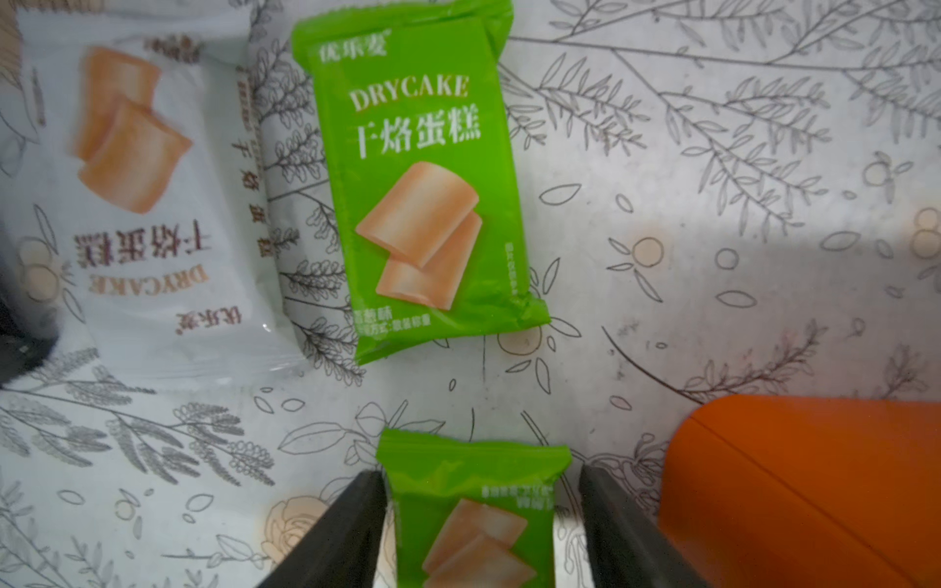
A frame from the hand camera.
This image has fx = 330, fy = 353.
If the white cookie packet near (142, 94) were nudged slightly to the right from the camera's view, would the white cookie packet near (142, 94) and the green packet near (400, 64) end up closer together or further apart?
Answer: closer together
If the white cookie packet near (142, 94) and the green packet near (400, 64) got mixed up and traded places, where would the white cookie packet near (142, 94) sit relative to the green packet near (400, 64) afterward, right or left?
Answer: right
